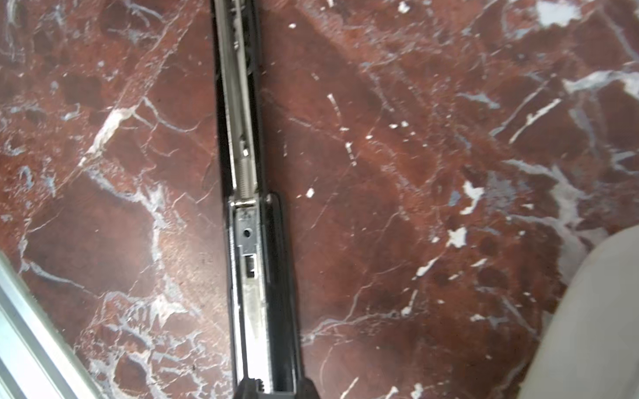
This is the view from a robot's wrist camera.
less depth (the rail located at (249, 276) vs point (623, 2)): the rail located at (249, 276)
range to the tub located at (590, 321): 13.7 centimetres
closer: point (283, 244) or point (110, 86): point (283, 244)
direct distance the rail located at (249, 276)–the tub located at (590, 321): 14.5 centimetres
